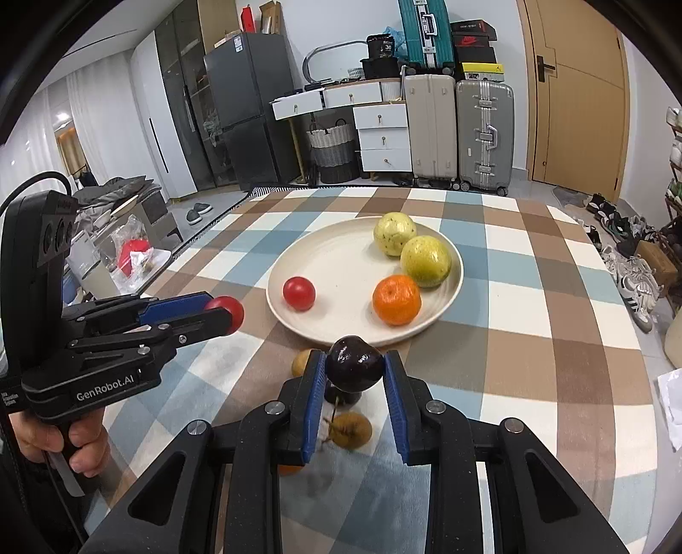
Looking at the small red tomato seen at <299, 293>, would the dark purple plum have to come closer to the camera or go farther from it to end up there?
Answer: farther
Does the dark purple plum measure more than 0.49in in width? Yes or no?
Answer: yes
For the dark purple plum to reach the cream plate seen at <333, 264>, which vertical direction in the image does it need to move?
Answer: up
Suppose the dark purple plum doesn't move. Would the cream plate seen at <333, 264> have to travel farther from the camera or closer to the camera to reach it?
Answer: closer
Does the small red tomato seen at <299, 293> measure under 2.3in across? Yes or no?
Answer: yes
